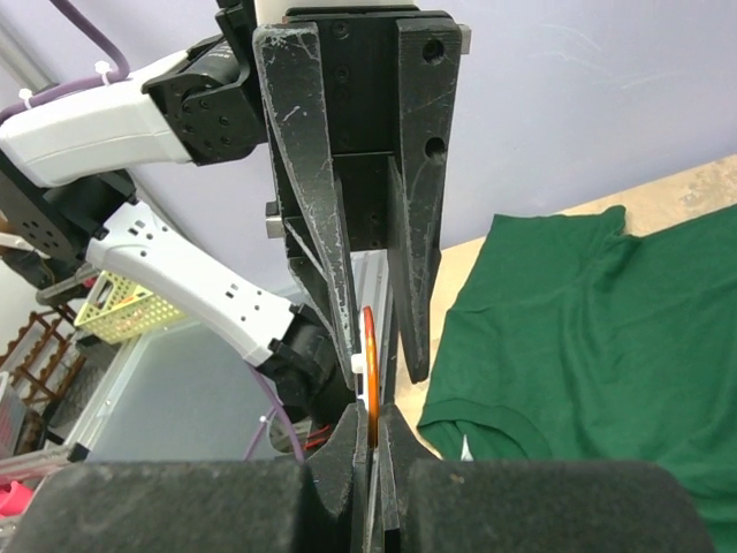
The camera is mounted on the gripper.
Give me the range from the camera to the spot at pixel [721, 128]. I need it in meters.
0.613 m

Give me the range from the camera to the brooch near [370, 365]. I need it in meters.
0.140 m

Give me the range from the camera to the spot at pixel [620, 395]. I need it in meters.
0.450 m

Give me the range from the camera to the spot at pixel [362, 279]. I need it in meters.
0.782 m

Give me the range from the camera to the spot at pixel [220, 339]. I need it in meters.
0.856 m

